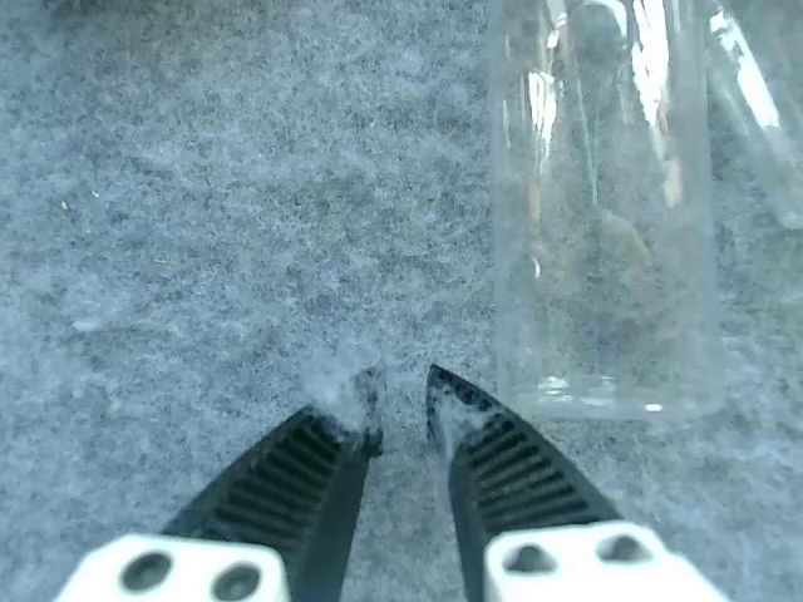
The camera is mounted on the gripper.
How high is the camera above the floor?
The camera is at 135 mm.
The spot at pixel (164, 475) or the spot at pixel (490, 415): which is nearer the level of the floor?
It's the spot at pixel (164, 475).
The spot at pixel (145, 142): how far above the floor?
It's 0 mm up.
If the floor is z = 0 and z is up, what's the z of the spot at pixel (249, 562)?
It's 60 mm up.
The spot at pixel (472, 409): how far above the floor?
Its height is 24 mm.
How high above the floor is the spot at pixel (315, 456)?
Its height is 30 mm.
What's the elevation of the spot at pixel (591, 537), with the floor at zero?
It's 53 mm up.
